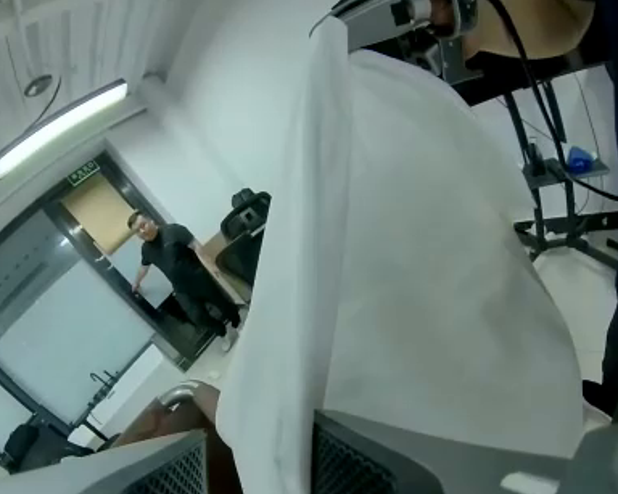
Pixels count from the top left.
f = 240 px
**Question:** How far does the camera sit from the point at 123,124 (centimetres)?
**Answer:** 216.4 centimetres

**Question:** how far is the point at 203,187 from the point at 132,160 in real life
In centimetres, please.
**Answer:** 85.6 centimetres

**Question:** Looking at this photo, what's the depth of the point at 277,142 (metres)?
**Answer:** 2.191 metres

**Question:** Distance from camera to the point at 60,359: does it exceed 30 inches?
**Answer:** yes

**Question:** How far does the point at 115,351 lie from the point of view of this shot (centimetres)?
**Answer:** 191.7 centimetres

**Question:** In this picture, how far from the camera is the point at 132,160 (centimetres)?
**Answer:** 219.4 centimetres

